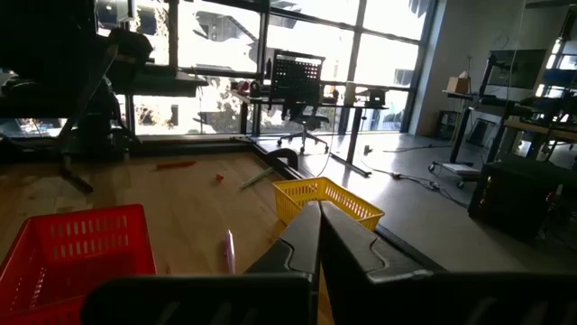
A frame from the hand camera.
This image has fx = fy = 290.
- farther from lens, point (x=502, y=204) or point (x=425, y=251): point (x=502, y=204)
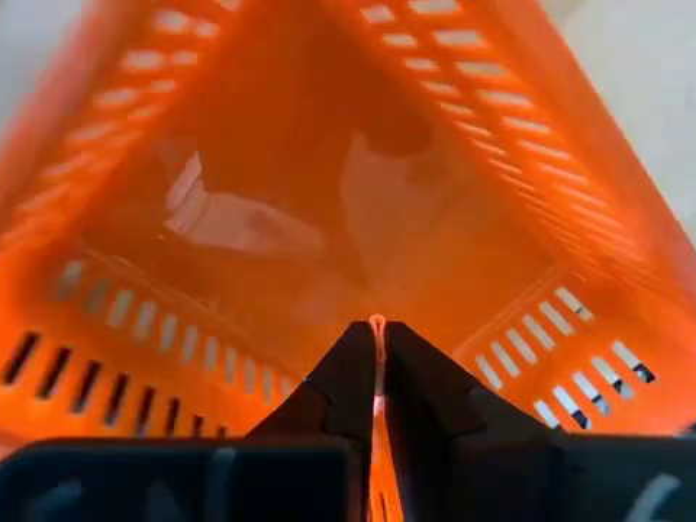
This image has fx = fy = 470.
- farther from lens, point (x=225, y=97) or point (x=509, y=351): point (x=509, y=351)
